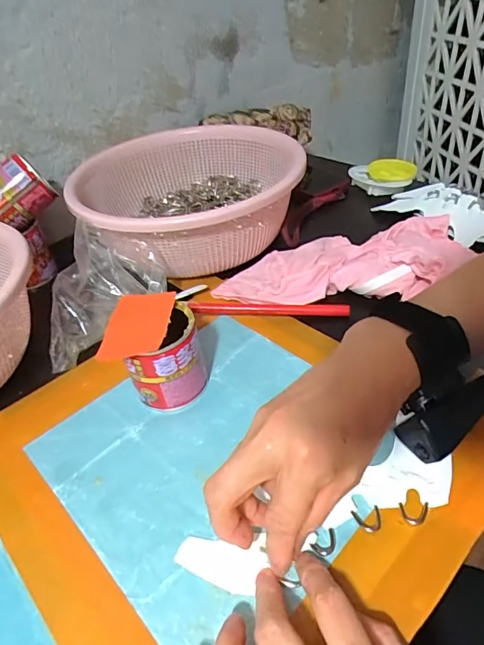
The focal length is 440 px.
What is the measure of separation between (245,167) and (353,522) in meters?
0.499

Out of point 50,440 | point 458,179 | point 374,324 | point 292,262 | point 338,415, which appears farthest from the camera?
point 458,179

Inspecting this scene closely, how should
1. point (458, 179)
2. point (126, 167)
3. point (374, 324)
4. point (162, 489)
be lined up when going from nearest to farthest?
point (374, 324) → point (162, 489) → point (126, 167) → point (458, 179)

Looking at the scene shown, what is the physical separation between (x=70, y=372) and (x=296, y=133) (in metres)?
0.512

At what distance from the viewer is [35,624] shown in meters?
0.264

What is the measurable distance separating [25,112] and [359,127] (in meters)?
0.814

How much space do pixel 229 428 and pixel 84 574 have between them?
0.457 ft

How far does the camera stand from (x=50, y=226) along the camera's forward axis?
2.044 feet

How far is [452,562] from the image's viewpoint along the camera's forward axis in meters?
0.266

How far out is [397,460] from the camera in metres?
0.315

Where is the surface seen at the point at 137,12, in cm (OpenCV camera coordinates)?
(-14.3, -42.5, 60.6)

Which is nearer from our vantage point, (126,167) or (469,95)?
(126,167)

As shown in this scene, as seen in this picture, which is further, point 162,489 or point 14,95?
point 14,95

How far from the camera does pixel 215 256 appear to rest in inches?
19.28

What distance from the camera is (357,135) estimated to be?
3.710 ft

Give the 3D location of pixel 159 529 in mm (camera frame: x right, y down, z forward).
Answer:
(-56, 141, 300)

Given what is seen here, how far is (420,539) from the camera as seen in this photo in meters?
0.276

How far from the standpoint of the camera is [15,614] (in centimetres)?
26.8

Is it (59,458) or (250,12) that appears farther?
(250,12)

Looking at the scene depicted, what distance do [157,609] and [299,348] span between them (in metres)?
0.239

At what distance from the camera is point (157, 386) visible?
357 millimetres

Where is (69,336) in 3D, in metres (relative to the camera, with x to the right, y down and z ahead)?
(-0.164, 0.013, 0.419)

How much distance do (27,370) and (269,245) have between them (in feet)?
0.983
